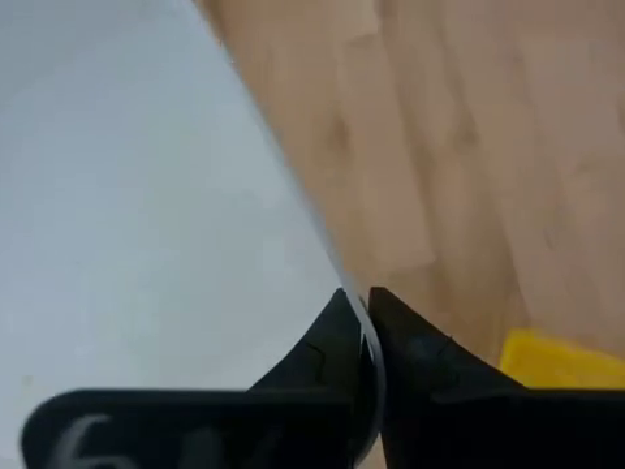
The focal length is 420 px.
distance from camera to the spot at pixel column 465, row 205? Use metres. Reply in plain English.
0.300 m from the camera.
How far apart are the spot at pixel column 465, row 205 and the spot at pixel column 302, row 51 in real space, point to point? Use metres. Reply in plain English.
The distance is about 0.183 m.
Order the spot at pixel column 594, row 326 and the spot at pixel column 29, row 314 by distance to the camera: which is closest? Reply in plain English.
It looks like the spot at pixel column 29, row 314 is nearer.
